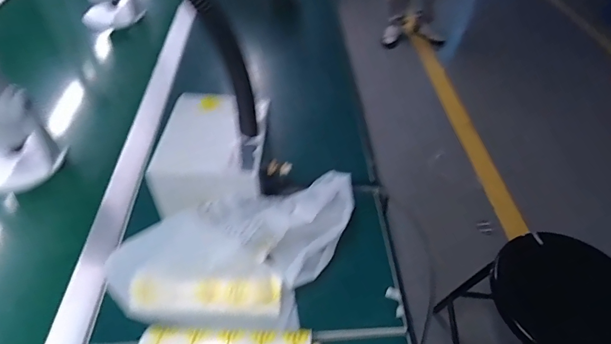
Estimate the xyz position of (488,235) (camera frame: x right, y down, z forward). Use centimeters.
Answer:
(70.9, 24.3, 149.9)

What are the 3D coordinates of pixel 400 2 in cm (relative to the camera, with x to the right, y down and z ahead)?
(53.8, -94.3, 227.0)

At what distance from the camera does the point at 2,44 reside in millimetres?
1224

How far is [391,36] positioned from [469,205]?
1202 millimetres

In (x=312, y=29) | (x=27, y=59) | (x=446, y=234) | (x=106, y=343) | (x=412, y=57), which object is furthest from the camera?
(x=412, y=57)

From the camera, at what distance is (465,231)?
60.48 inches

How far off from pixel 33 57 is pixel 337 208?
1.19 m

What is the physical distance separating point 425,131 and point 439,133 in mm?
78

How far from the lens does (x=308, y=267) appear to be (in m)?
0.49

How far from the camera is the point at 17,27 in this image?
1226 mm

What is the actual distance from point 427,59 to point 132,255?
2194 mm

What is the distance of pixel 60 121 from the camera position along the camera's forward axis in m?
2.18

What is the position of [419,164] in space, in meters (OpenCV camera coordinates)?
(0.482, -0.031, 1.662)

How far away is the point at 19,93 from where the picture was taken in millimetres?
562

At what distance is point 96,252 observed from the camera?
0.54m

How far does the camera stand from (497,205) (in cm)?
152.5

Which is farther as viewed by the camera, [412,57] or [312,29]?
[412,57]

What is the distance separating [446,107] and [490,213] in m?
0.81

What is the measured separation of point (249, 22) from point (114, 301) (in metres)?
0.87

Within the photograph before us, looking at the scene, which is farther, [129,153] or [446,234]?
[446,234]

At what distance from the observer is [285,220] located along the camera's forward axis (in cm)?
46.0

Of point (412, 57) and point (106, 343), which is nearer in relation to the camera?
point (106, 343)

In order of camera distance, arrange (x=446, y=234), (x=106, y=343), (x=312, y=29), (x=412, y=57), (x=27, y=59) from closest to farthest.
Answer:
(x=106, y=343)
(x=312, y=29)
(x=27, y=59)
(x=446, y=234)
(x=412, y=57)
